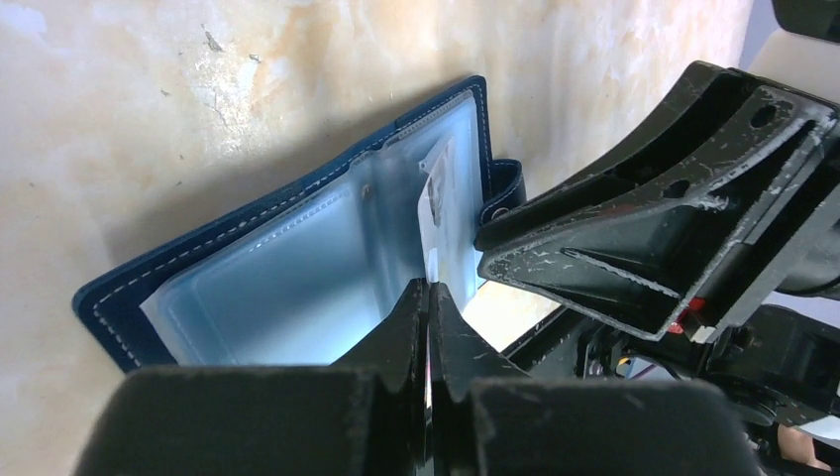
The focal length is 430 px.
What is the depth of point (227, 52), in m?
0.115
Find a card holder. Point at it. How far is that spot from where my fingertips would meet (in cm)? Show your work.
Where the fingertips would meet: pixel (426, 293), depth ≈ 14.9 cm
Card holder: pixel (266, 290), depth ≈ 12.5 cm
Forward = object depth - fingertip depth = 12.5 - 14.9 = -2.4 cm
Right of the fingertips ≈ -4.7 cm
Down from the fingertips ≈ -0.4 cm
Distance = sqrt(forward^2 + right^2 + down^2) = sqrt((-2.4)^2 + (-4.7)^2 + (-0.4)^2) = 5.3 cm
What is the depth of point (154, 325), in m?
0.108
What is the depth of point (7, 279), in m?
0.095
